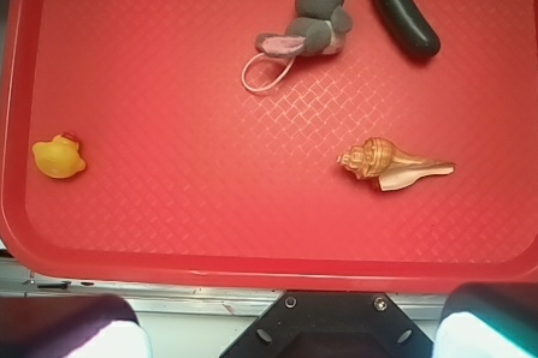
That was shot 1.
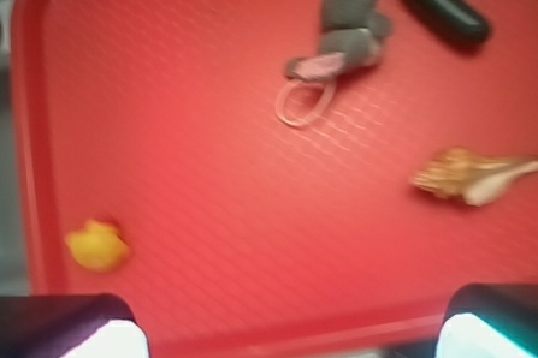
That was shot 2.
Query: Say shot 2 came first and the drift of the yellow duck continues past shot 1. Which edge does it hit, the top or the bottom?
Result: the top
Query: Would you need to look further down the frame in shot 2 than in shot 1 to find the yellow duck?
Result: yes
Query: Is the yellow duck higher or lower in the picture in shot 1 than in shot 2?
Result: higher
